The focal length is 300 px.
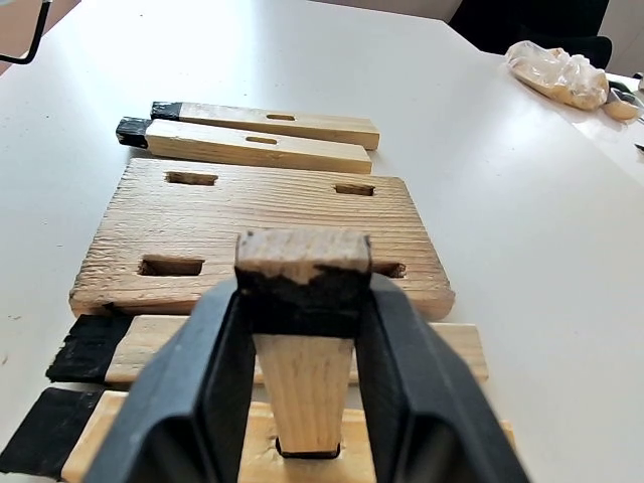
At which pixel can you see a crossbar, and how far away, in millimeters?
[301,332], 84 millimeters

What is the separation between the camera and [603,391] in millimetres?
204

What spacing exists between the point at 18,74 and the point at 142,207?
0.316 meters

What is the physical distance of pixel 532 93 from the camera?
552mm

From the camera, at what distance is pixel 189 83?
0.383m

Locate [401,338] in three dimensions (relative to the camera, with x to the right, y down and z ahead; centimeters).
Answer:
(1.9, 1.7, 6.5)

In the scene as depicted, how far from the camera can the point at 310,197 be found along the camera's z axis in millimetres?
245

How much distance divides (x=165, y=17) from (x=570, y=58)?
729 millimetres

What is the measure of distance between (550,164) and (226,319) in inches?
18.76

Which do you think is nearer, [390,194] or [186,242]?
[186,242]

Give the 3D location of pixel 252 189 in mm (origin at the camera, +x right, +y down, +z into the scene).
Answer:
(-48, -55, 242)

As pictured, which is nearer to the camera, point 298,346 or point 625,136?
point 298,346

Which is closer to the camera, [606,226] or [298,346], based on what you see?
[298,346]

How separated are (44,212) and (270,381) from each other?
9.26 inches

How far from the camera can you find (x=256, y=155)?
28.4 centimetres

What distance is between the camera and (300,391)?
0.099 metres

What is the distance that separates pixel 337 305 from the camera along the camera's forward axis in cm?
7.9

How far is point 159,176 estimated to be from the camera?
0.235 meters
